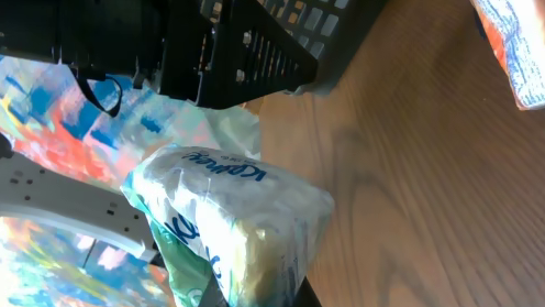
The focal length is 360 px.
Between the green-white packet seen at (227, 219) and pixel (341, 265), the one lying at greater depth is pixel (341, 265).
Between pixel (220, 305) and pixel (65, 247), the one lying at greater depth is pixel (65, 247).
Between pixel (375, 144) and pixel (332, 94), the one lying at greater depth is pixel (332, 94).
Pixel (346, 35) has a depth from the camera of forty-six centimetres.
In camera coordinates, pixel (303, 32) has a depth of forty-five centimetres.
